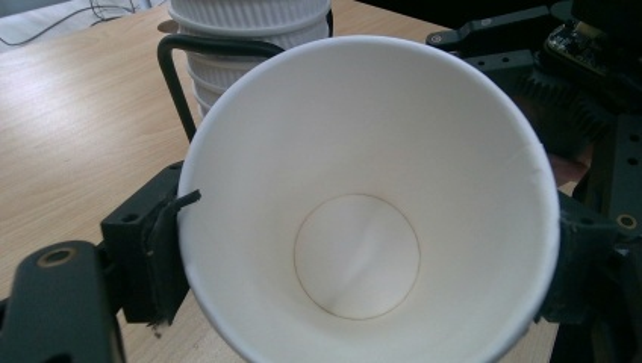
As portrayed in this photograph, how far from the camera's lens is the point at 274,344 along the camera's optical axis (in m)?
0.072

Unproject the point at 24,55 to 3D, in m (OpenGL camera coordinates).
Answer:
(-0.348, 0.149, -0.384)

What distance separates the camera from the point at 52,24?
1775 mm

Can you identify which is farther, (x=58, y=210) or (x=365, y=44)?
(x=58, y=210)

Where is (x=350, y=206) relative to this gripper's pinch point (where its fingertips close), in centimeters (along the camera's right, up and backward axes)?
(0.2, -0.8, -1.7)

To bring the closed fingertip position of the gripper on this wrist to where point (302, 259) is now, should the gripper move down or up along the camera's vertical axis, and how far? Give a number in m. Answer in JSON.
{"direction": "down", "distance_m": 0.027}

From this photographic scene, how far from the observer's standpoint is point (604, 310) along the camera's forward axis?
0.067 meters

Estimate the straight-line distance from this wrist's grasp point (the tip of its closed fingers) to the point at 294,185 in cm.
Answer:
1.9

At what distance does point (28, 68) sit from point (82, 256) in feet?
1.414

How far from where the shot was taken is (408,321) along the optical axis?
93 mm

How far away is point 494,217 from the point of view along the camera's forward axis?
0.275ft

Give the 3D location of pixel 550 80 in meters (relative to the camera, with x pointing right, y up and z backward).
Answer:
(0.097, 0.043, -0.138)

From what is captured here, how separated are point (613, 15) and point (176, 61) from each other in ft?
1.292

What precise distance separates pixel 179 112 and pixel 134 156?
0.124 m

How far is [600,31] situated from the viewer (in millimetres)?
131

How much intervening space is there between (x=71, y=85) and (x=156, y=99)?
0.099 m

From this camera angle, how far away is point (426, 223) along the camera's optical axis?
0.111 meters

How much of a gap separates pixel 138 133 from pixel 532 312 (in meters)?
0.316

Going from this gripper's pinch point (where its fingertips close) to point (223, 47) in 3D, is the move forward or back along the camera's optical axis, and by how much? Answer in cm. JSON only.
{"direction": "forward", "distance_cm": 2.7}

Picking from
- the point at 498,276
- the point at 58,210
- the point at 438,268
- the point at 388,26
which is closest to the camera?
the point at 498,276

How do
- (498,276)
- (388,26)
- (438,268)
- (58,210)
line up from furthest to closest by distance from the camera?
1. (388,26)
2. (58,210)
3. (438,268)
4. (498,276)

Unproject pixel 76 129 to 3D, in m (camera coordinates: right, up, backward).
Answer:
(-0.223, 0.048, -0.296)

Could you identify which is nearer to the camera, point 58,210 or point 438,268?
point 438,268

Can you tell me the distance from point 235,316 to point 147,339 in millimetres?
141

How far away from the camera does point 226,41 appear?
5.47 inches

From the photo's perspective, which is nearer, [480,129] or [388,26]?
[480,129]

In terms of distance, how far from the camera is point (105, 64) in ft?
1.237
